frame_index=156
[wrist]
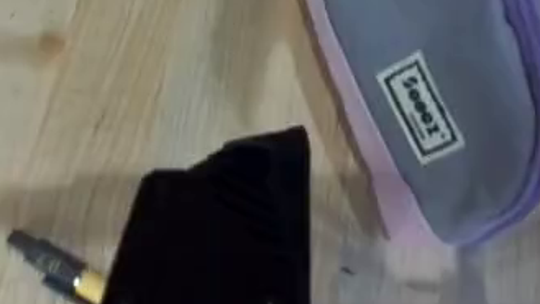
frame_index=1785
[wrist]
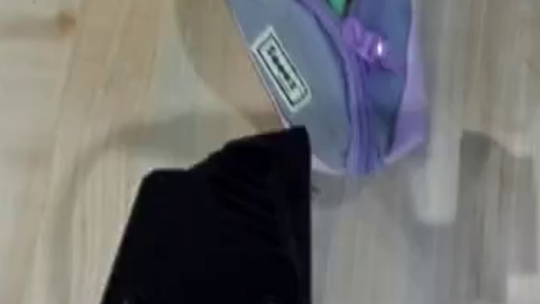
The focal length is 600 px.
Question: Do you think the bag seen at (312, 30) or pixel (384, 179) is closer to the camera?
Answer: Going with the bag seen at (312, 30).

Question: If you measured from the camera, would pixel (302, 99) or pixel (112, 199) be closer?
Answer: Pixel (302, 99) is closer to the camera.

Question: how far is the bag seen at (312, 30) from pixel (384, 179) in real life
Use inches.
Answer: Straight line: 4.6 inches.

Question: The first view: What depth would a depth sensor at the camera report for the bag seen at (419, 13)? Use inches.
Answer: Approximately 8.6 inches.

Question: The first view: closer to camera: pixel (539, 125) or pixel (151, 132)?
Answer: It looks like pixel (539, 125) is nearer.

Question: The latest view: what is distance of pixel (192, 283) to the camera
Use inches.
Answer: Maybe 5.1 inches.

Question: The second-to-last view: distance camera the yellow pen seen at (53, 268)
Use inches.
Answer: 9.8 inches or so.

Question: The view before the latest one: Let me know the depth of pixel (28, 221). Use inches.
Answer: 10.2 inches or so.

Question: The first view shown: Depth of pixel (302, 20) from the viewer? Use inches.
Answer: Maybe 11.4 inches.

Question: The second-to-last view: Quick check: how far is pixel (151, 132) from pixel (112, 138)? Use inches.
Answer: 0.7 inches

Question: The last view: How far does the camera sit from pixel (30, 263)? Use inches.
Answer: It's about 12.9 inches away.

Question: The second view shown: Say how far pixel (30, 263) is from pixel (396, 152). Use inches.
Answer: Close to 7.9 inches.

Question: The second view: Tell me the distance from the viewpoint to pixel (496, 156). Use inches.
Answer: Looks like 13.1 inches.

